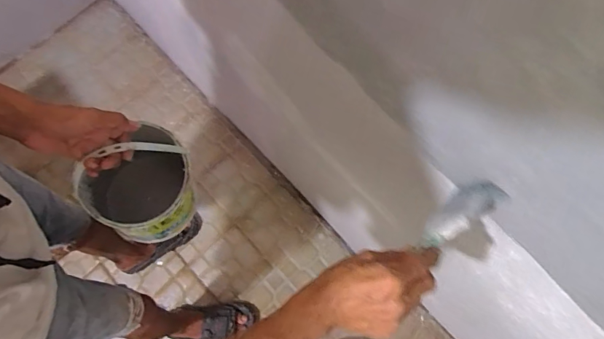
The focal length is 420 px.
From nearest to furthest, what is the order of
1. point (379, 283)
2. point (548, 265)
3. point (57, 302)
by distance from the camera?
point (379, 283) < point (548, 265) < point (57, 302)

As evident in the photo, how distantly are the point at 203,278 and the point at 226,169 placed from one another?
38.1 cm

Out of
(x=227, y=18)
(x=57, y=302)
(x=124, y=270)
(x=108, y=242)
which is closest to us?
(x=57, y=302)

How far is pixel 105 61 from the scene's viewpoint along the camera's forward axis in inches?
64.16

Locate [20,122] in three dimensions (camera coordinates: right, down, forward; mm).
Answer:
(-322, -54, 478)

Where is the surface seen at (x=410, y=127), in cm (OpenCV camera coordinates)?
(13.5, -5.2, 51.9)

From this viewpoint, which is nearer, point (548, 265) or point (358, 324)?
point (358, 324)

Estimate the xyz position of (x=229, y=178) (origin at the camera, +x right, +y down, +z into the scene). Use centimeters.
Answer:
(-25.7, 3.1, 147.5)

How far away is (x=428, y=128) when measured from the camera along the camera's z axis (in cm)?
48.7

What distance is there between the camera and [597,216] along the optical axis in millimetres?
365

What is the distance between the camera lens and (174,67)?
5.177 ft

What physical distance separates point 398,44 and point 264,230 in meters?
1.07

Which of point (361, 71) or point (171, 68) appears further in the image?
point (171, 68)

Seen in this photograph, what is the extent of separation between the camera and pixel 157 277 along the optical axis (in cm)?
136.2

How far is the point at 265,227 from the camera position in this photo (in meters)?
1.42

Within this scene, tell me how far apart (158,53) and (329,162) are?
3.303 ft

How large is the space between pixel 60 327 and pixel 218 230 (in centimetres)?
78.3

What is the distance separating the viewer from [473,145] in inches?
17.26

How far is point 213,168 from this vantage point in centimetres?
146.6

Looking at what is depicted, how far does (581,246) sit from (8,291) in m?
0.65

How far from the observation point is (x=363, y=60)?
0.49m

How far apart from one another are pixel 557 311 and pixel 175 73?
4.639 feet

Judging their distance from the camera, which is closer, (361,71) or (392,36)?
(392,36)
